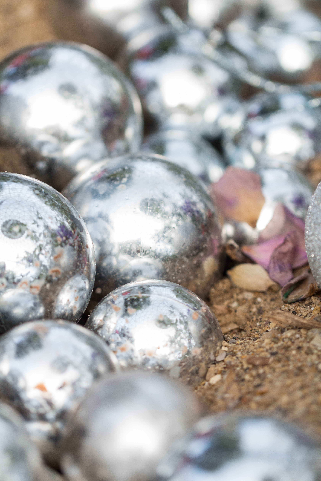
Is the breadth of the wilted petal at (239,195) smaller than 1.2 in? (Y/N)
Y.
Between the wilted petal at (239,195) and the large silver ball at (148,223), what's the distance?
~2.4 in
The large silver ball at (148,223) — how wide is it in reality?
Roughly 2.4 in.
What depth does the camera see the large silver ball at (148,223) at?
Roughly 9.5 in.
